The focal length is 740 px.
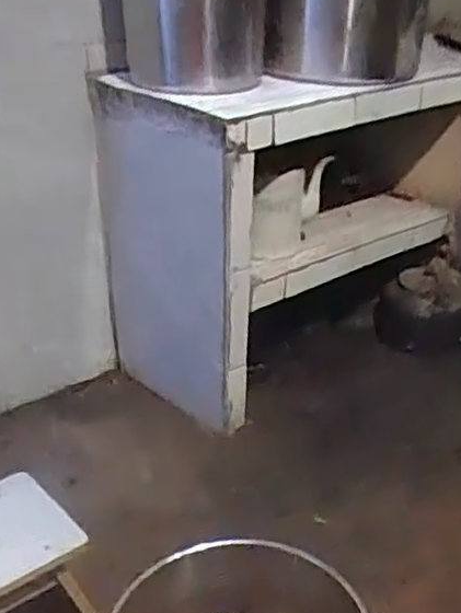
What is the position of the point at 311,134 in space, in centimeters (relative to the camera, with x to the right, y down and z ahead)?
(17.3, -35.6, 160.3)

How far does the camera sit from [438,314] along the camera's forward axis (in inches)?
83.48

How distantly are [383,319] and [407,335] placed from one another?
0.086m

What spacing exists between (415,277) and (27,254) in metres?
1.087

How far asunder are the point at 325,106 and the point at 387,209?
592 millimetres

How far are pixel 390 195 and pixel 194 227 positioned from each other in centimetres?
75.0

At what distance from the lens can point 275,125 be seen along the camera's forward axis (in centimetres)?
151.4

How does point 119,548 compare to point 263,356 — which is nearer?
point 119,548

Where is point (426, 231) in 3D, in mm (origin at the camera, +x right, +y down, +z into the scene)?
(548, -205, 2075)

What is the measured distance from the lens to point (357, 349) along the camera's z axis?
2.072 m

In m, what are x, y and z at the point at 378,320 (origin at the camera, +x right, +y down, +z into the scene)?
(0.432, 0.042, 2.143)

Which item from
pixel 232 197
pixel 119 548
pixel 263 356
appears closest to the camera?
pixel 119 548

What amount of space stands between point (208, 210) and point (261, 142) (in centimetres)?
21.4

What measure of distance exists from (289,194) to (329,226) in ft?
0.939

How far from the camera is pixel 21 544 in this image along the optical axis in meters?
1.118

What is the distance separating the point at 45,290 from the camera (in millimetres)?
1863

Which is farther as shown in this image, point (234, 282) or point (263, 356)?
point (263, 356)

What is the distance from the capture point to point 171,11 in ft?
5.890

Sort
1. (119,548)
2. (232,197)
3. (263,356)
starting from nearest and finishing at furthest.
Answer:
(119,548) → (232,197) → (263,356)

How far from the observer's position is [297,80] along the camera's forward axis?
1.714m

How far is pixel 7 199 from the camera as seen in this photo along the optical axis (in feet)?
5.646

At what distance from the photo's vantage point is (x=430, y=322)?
215.9 centimetres
